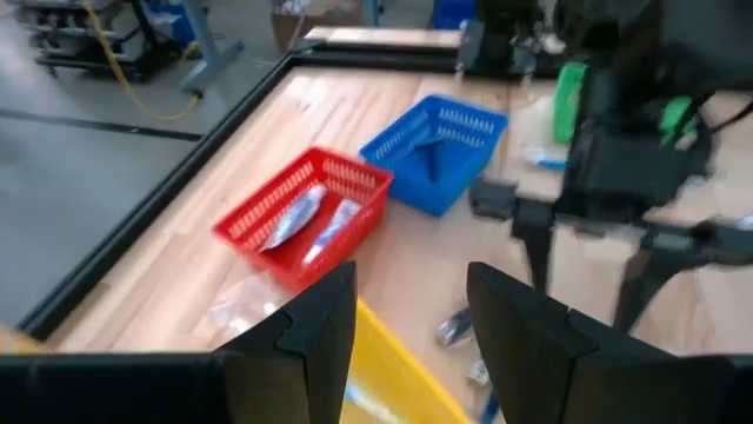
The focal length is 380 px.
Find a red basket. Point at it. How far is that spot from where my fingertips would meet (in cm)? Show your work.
Where the fingertips would meet: at (415, 282), depth ≈ 11.0 cm
Red basket: at (357, 181), depth ≈ 41.6 cm
Ahead = object depth - fingertip depth = 41.6 - 11.0 = 30.6 cm
Right of the fingertips ≈ -3.5 cm
Down from the fingertips ≈ -5.5 cm
Distance = sqrt(ahead^2 + right^2 + down^2) = sqrt(30.6^2 + (-3.5)^2 + (-5.5)^2) = 31.3 cm
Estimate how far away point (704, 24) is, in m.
0.18
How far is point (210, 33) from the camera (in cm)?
262.3
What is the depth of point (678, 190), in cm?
19.7
